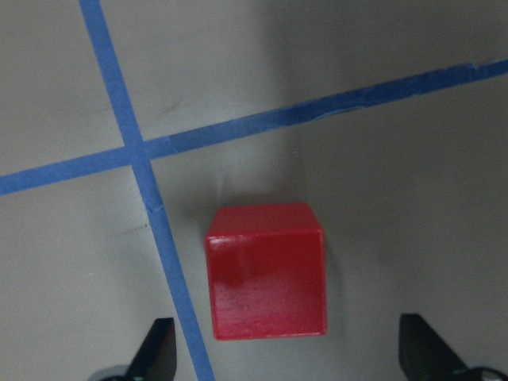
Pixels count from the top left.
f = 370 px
- the red block sideways correction (cm; count left as positive): +0.9
- Own-frame vertical gripper shift toward the red block: up
- the red block camera distance (cm): 15.2
